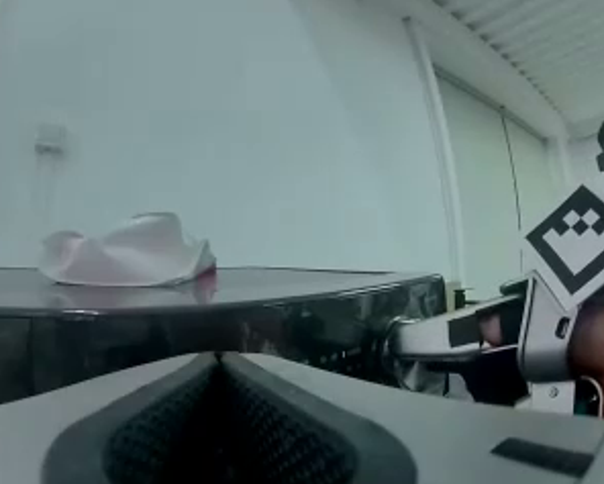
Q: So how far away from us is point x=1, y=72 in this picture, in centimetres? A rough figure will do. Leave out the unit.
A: 59
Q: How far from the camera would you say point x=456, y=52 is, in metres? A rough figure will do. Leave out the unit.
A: 2.39
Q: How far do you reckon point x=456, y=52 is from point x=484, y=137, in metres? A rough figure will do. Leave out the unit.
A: 0.90
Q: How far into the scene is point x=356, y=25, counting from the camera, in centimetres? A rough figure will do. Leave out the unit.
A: 163
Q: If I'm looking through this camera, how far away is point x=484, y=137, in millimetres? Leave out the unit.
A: 2907
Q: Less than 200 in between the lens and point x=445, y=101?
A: Yep
